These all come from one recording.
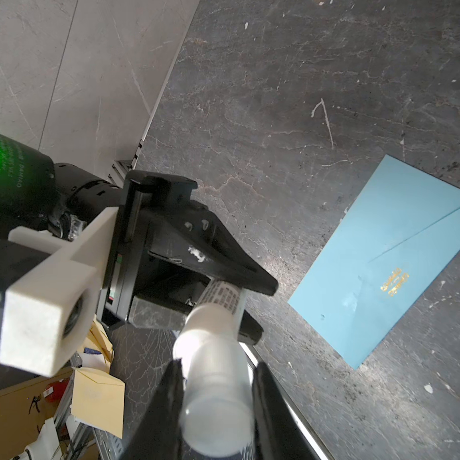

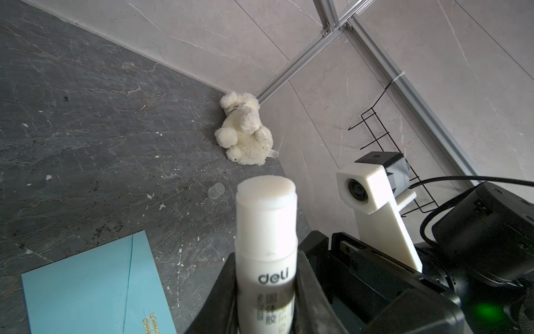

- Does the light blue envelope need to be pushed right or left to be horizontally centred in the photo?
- Right.
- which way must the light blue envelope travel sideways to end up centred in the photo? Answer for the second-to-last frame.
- Left.
